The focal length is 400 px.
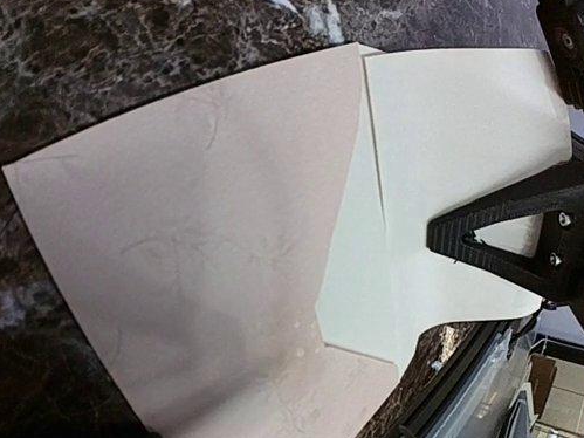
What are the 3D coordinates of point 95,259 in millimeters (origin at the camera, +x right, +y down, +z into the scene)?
(-39, 8, 73)

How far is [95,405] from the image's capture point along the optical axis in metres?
0.076

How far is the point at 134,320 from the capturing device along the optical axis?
0.265ft

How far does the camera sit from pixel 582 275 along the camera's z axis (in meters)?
0.153

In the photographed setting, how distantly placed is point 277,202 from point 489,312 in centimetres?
14.8

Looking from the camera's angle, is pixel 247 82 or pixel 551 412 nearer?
pixel 247 82

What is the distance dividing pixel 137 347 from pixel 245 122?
5.9 centimetres

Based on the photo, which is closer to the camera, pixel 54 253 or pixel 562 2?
pixel 54 253

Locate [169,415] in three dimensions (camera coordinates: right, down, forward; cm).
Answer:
(-3.1, 5.0, 9.0)

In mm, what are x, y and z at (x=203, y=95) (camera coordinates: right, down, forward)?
(-20, -28, 87)

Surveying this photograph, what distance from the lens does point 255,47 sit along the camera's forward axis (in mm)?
97

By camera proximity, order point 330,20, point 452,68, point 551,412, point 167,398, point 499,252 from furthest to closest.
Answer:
point 551,412, point 499,252, point 452,68, point 330,20, point 167,398

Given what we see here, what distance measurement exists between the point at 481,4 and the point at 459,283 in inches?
7.41

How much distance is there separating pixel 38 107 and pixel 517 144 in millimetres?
170

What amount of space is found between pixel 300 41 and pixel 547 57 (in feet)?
0.388

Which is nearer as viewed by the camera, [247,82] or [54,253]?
[54,253]

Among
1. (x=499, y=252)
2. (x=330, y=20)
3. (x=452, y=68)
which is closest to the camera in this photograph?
(x=330, y=20)

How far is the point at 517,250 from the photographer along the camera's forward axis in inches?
6.75

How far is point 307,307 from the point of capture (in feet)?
0.405

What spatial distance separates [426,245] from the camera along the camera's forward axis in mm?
172

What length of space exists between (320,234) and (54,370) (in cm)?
8.3

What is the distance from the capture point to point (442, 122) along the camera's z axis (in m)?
0.148

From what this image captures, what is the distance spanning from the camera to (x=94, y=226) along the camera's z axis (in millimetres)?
72
